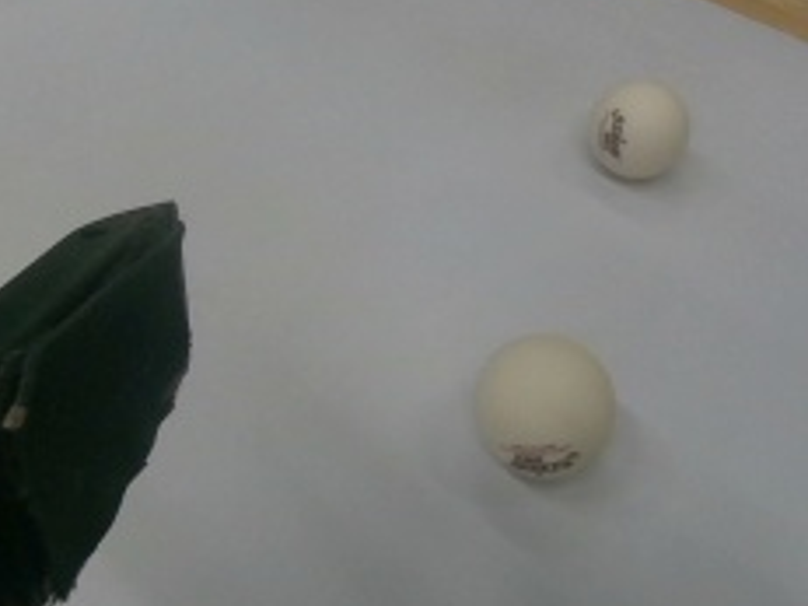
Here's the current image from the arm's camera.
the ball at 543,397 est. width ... 38 millimeters
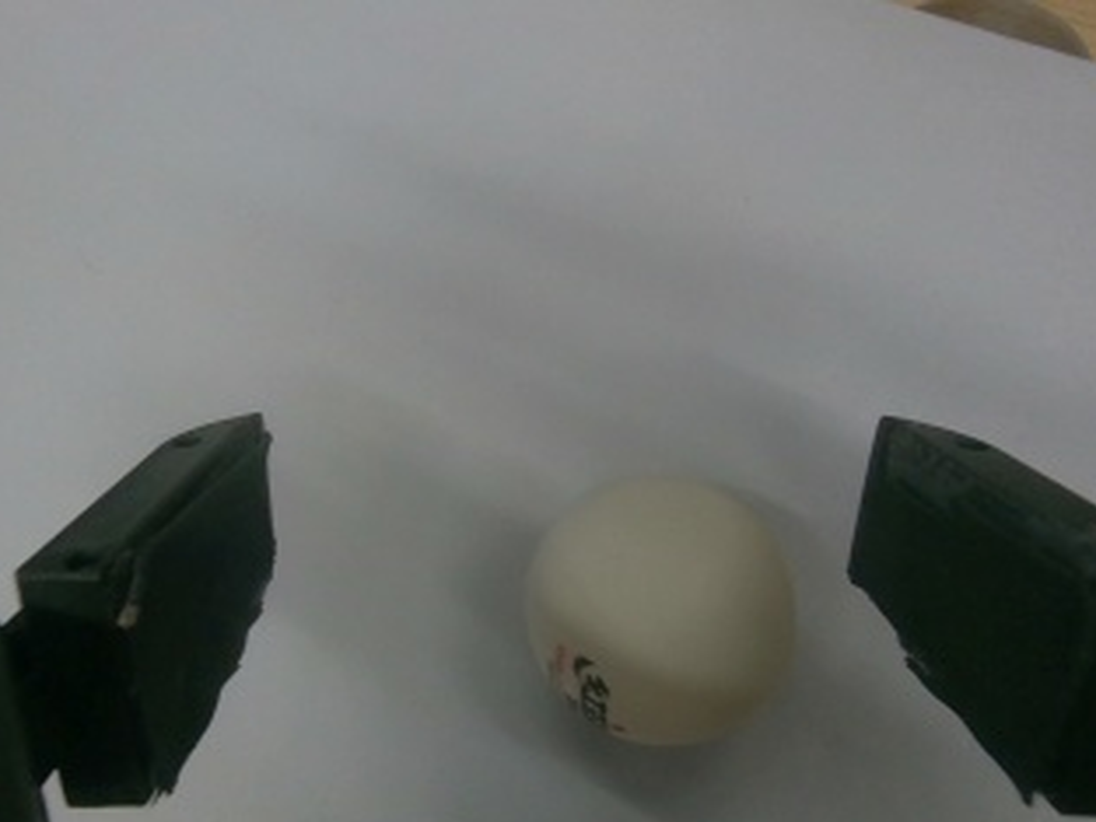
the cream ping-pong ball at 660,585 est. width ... 37 millimeters
